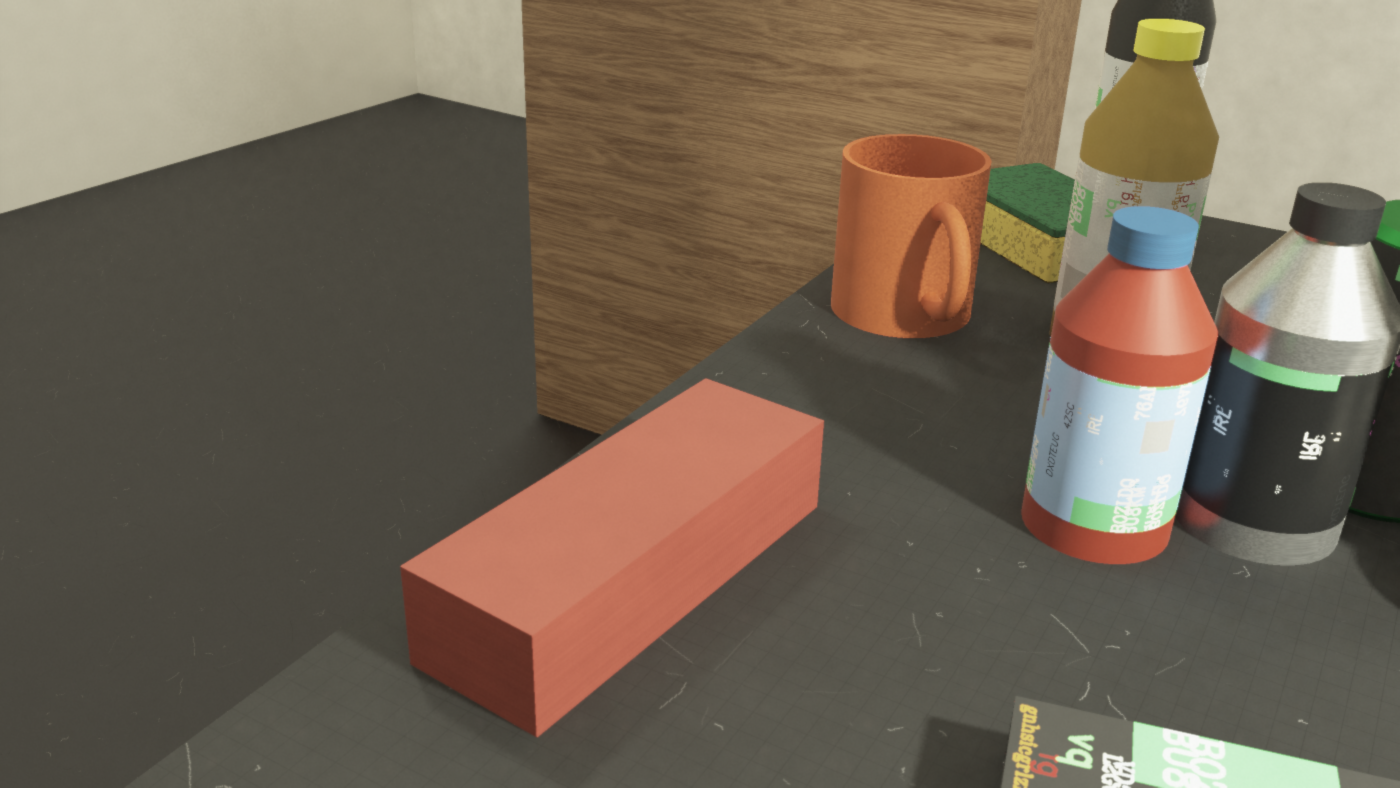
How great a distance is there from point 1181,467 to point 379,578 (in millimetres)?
1457

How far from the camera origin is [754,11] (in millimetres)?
1701

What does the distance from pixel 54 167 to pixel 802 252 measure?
6.964ft

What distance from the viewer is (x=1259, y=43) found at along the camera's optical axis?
2.602m

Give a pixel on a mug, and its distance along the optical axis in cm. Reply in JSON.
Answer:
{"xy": [908, 234], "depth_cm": 66.1}

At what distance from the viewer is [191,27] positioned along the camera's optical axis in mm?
3267

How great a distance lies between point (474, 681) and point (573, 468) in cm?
9.2

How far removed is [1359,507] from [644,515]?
0.306 metres

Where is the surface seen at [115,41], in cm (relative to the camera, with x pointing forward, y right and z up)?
(310.7, -140.6, 84.8)

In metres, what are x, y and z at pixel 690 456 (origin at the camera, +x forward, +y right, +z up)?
(0.494, -0.004, -0.024)

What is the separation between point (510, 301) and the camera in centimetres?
262.5

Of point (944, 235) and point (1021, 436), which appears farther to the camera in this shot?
point (944, 235)

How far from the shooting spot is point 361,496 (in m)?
1.974

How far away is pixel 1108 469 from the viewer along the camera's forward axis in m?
0.491

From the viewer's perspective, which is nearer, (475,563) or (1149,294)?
(475,563)

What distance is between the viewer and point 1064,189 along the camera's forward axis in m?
0.802

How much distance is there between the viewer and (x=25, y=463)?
203.4 centimetres

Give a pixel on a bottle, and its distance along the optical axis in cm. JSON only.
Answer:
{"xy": [1294, 385], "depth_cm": 47.7}
